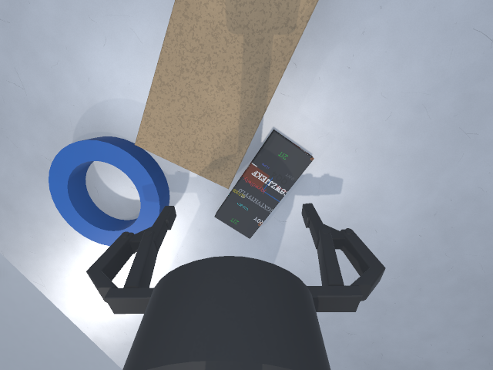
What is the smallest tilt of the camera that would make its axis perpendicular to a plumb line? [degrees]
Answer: 69 deg
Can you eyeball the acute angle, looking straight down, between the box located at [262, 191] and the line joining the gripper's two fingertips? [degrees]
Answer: 55 deg
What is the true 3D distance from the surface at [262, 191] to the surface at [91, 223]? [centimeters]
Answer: 18 centimetres
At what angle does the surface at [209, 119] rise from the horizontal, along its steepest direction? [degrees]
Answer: 0 deg
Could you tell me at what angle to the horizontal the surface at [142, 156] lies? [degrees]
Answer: 90 deg
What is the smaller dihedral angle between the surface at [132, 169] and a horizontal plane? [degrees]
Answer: 0 deg
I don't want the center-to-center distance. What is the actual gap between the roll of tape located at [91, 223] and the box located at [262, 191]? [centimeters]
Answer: 5 centimetres
